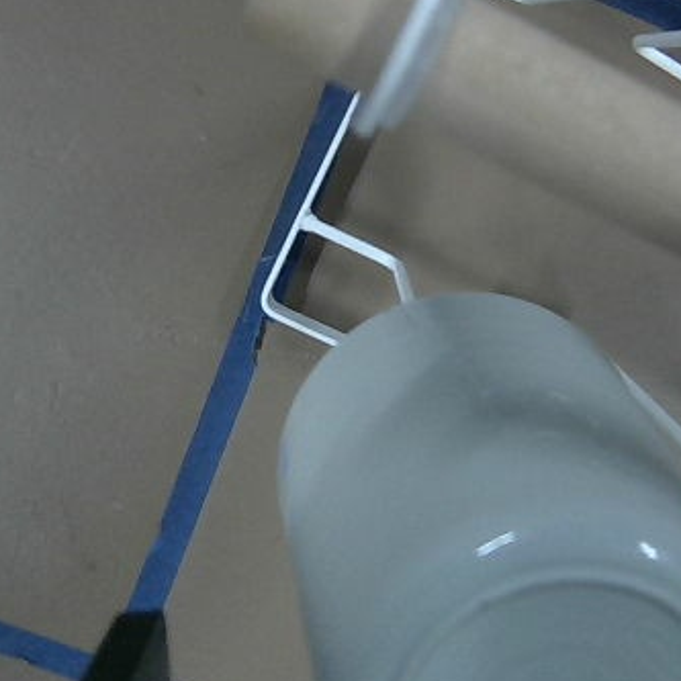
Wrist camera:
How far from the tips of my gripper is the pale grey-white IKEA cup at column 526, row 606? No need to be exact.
2in.
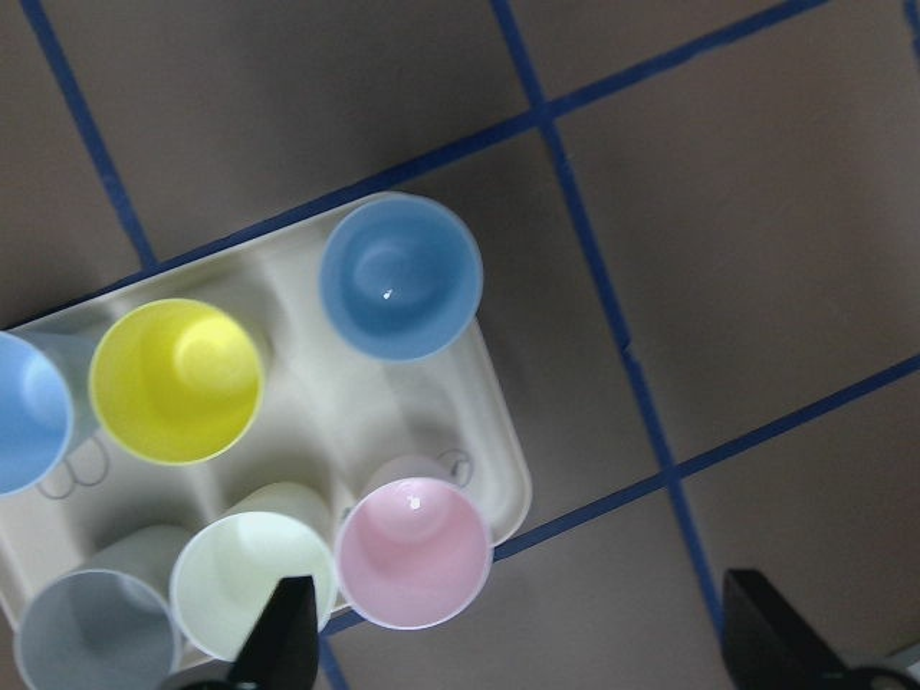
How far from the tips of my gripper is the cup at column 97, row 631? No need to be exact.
12in.
